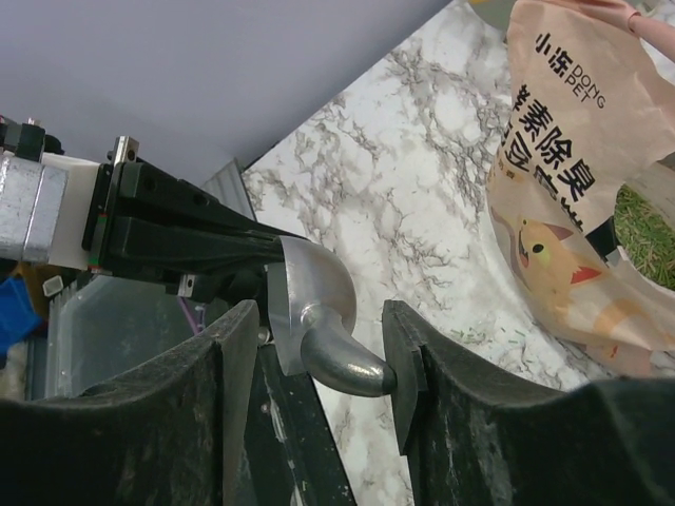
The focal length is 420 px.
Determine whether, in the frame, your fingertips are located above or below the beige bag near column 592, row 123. below
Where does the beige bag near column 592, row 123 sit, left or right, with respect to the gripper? right
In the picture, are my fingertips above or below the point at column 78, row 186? below
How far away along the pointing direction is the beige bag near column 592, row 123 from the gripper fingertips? around 5.4 inches
